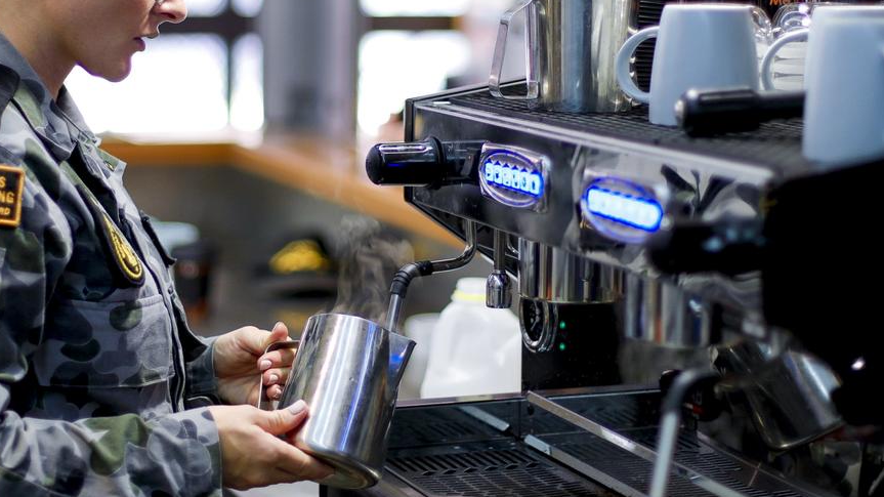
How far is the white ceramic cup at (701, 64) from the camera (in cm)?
104.9
